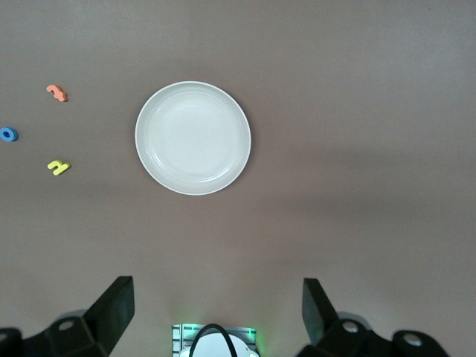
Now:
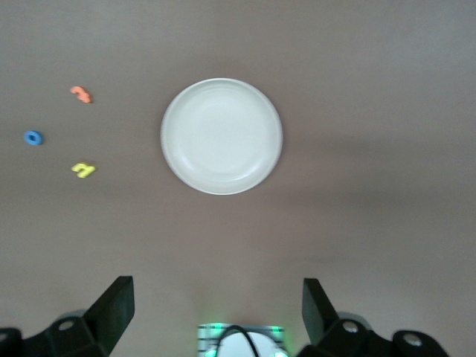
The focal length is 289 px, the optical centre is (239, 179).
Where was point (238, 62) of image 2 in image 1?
[210, 66]
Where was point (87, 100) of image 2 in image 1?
[62, 99]
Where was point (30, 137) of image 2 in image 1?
[5, 133]
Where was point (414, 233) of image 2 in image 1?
[383, 238]
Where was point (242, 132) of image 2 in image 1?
[214, 135]
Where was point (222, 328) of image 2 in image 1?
[196, 329]
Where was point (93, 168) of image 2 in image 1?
[68, 166]
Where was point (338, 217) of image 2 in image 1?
[309, 220]
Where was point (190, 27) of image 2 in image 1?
[164, 31]
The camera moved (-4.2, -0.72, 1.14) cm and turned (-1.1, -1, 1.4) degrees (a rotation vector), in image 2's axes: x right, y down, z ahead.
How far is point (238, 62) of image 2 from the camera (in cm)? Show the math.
Match in image 1: (210, 66)
Lens distortion: small
Without the rotation = (210, 66) rotated by (1.1, 1, -1.4) degrees = (212, 60)
Disparity in x = 212 - 238 = -26 px
Pixels from centre = 212 - 239 = -27 px
Depth = (focal length * move right - pixels from centre * move ahead) / disparity = (289 * (-4.2) - (-27) * 1.14) / (-26) = (-1213.8 - (-30.78)) / (-26) = -1183.02 / (-26) = 45.5 cm
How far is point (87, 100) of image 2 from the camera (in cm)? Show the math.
Match in image 1: (62, 99)
Lens distortion: small
Without the rotation = (62, 99) rotated by (1.1, 1, -1.4) degrees = (66, 98)
Disparity in x = 66 - 87 = -21 px
Pixels from centre = 66 - 239 = -173 px
Depth = (focal length * move right - pixels from centre * move ahead) / disparity = (289 * (-4.2) - (-173) * 1.14) / (-21) = (-1213.8 - (-197.22)) / (-21) = -1016.58 / (-21) = 48.4 cm
